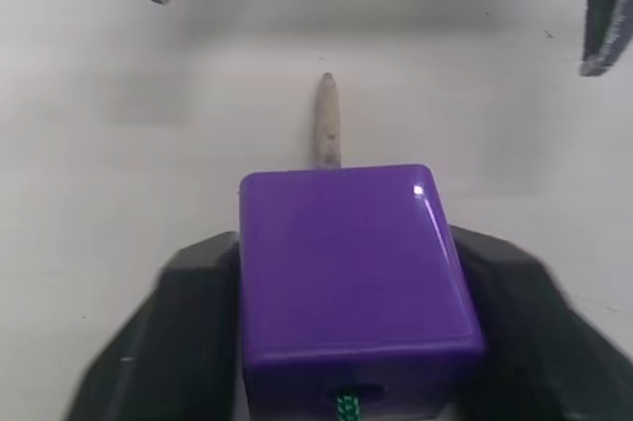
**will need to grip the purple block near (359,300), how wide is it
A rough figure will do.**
3 centimeters

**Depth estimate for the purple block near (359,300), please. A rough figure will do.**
7 centimeters

